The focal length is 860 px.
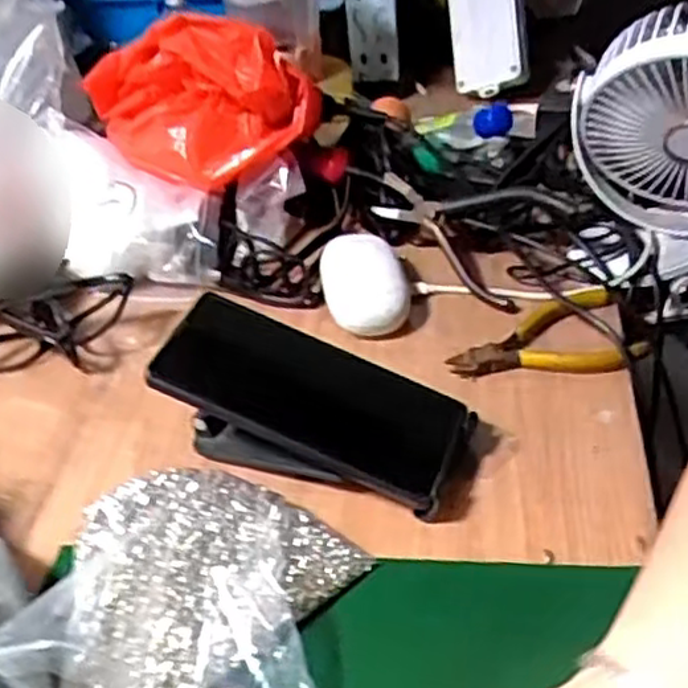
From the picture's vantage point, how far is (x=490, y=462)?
48.1cm

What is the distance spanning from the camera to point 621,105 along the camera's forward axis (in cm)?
57.8

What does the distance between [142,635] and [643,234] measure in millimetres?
451

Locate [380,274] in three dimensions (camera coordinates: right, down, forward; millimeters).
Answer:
(25, -47, 595)

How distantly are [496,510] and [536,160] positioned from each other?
335 millimetres

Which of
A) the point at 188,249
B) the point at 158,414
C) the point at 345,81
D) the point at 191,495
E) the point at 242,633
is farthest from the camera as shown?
the point at 345,81

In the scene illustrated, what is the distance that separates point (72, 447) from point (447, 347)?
0.242 meters

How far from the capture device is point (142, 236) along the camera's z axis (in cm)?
62.6

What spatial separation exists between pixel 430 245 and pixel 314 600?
340mm

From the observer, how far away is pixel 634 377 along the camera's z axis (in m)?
0.539

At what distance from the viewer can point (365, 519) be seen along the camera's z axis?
18.08 inches

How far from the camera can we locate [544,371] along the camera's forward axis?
1.749 ft

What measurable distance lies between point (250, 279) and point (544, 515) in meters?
0.304

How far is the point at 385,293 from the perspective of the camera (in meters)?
0.575

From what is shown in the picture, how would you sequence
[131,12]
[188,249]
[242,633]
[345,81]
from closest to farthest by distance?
[242,633] → [188,249] → [345,81] → [131,12]

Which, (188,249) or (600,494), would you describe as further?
(188,249)

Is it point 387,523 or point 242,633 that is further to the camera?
point 387,523

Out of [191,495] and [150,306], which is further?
[150,306]

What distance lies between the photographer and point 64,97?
0.707 metres

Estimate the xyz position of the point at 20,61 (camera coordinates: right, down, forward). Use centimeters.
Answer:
(-25.2, -22.0, 69.7)

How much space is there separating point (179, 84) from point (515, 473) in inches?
15.61

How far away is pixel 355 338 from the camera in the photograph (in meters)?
0.582

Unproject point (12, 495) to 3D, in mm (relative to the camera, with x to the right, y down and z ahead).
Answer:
(-190, 87, 494)
